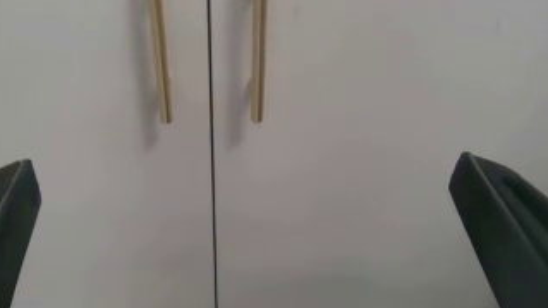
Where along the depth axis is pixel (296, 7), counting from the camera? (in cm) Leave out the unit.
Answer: 43.0
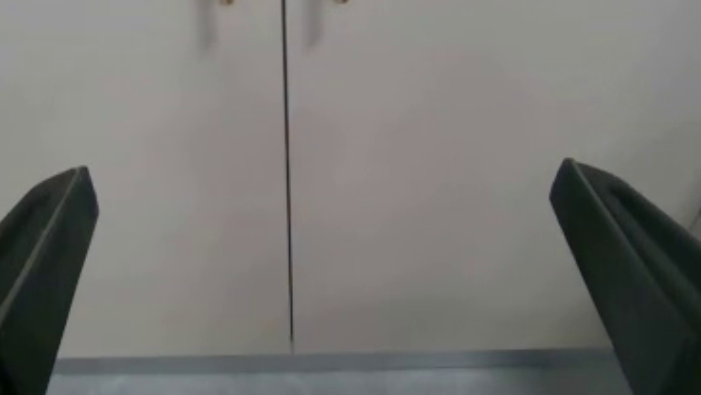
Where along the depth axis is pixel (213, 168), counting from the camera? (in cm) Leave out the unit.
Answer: 50.2
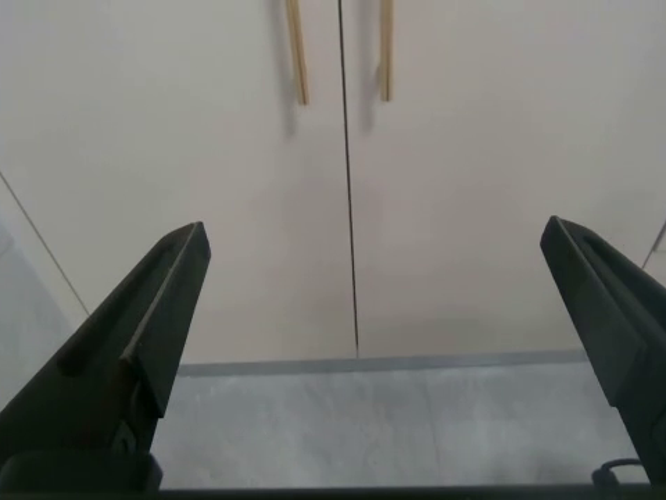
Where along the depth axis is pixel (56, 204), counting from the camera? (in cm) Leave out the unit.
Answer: 49.9
